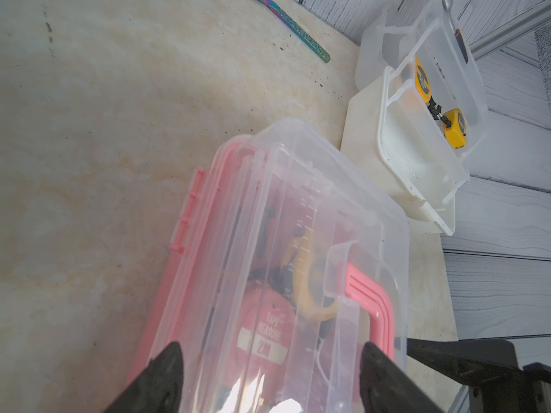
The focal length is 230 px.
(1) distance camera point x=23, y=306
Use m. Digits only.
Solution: 0.128
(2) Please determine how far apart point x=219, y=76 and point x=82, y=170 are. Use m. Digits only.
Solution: 0.158
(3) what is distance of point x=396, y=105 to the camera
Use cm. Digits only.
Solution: 36.1
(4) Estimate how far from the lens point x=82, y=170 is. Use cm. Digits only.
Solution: 15.8
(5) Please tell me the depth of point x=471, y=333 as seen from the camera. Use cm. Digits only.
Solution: 60.5
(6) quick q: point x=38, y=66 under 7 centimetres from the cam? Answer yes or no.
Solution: No
